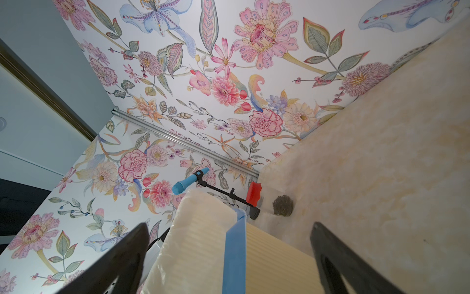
<question>A tool is carried from the lid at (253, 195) straight over to the blue microphone. Does it head left or right in the picture?
A. right
B. left</question>
<answer>B</answer>
<question>With the camera looking straight north, which compass direction, west or east, leads from the blue microphone toward the lid?
A. east
B. west</question>
<answer>A</answer>
